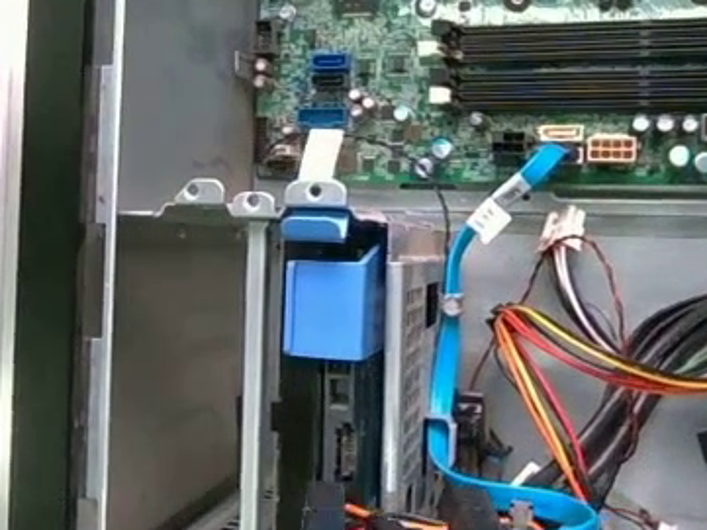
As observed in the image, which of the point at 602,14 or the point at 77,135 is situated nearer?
the point at 77,135

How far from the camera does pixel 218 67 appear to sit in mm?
327

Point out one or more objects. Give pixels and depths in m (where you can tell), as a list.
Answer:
- flat blue data cable (445, 380)
- disk (333, 306): 0.207 m

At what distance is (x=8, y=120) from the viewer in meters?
0.418

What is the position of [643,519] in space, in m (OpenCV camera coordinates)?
(0.123, 0.108, 0.334)

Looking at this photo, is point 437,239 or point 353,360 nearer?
point 353,360

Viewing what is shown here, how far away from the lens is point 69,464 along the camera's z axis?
21.2cm

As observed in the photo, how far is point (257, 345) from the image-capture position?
0.217 m

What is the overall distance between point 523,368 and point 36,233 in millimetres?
171

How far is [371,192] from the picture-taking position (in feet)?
1.153

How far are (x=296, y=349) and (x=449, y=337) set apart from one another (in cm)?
8.8

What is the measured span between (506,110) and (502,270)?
7.0 cm

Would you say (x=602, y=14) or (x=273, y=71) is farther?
(x=273, y=71)

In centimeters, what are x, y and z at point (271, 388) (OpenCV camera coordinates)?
(-2.3, 3.5, 22.1)

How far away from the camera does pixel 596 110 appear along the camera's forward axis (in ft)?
1.042

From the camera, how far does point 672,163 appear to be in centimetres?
30.7

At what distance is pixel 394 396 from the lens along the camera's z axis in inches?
8.42

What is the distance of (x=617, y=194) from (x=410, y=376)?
0.149 metres
